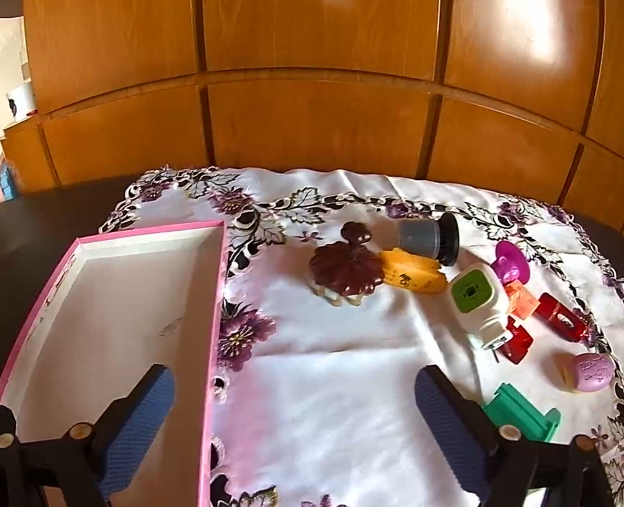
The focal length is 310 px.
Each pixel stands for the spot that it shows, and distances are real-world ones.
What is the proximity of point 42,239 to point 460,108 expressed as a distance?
0.723m

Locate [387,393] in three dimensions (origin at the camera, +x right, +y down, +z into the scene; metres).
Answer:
(0.055, 0.098, 0.198)

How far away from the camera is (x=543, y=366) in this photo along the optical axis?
0.711 ft

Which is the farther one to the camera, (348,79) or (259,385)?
(348,79)

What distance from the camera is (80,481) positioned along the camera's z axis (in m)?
0.038

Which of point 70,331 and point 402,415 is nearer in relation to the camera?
point 402,415

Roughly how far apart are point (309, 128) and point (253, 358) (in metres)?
0.397

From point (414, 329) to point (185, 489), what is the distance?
0.698ft

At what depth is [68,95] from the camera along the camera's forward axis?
0.392 m

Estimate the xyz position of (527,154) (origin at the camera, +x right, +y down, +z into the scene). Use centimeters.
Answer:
(44.1, -20.9, 49.1)

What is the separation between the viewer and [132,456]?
0.062 meters

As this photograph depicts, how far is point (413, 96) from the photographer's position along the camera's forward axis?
44.8cm

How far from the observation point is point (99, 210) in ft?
1.302

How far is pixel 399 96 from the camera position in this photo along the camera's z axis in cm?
44.9

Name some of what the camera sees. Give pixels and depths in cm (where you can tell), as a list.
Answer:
- green bracket (524, 411): 15.0 cm
- grey cap (431, 236): 29.6 cm
- yellow block (411, 275): 27.7 cm
- purple pebble (591, 371)

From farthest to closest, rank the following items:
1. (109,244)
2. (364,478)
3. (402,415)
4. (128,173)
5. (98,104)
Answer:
(128,173) > (98,104) > (109,244) > (402,415) > (364,478)

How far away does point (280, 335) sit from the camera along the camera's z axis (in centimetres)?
23.4

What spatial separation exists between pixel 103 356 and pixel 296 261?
0.201 m
